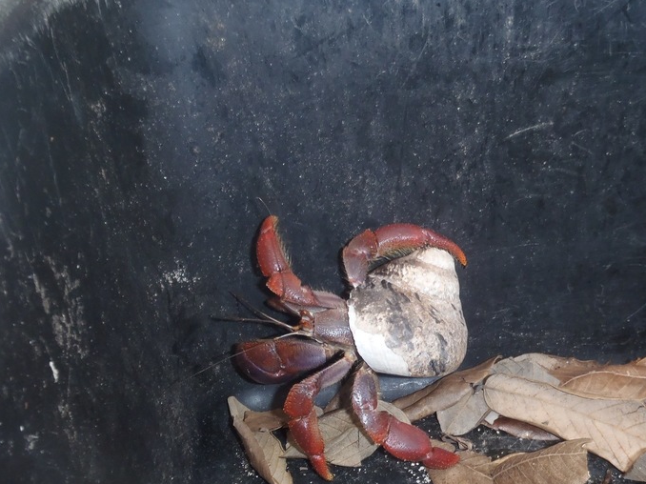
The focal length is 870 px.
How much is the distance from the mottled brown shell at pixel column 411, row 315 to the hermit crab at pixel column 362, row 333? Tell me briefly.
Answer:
Looks like 1.7 centimeters.
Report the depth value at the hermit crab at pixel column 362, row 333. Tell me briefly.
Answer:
Close to 29.8 centimeters.
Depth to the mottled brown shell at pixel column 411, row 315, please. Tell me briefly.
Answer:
Its depth is about 29.6 centimeters.
